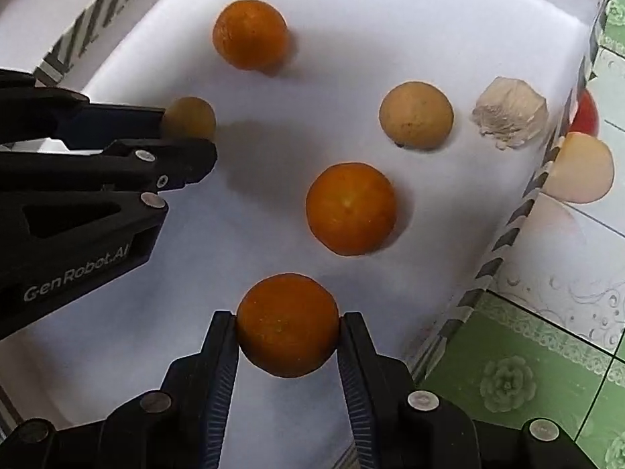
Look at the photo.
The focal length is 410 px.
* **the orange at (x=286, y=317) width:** 1 in.
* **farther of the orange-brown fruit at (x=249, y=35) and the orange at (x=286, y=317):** The orange-brown fruit.
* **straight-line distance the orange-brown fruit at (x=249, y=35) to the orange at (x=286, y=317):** 5 in.
